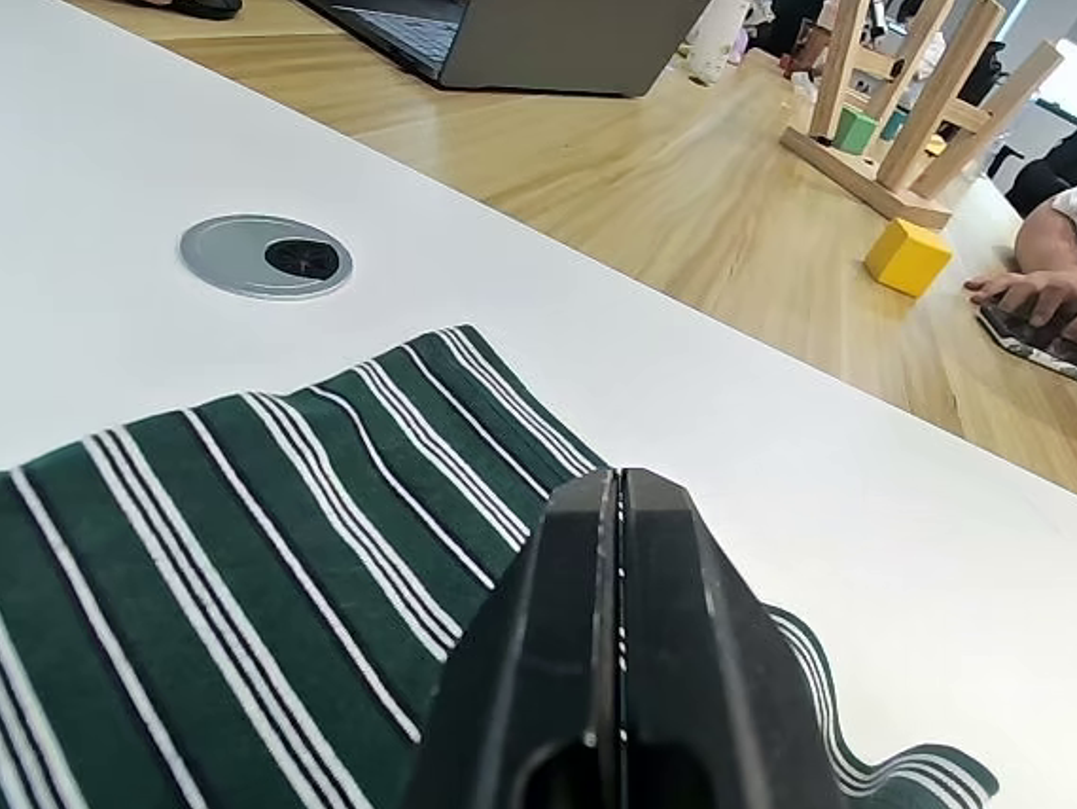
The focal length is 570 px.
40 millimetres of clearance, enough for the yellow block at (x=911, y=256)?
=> no
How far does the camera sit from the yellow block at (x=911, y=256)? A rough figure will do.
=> It's roughly 51 centimetres from the lens.
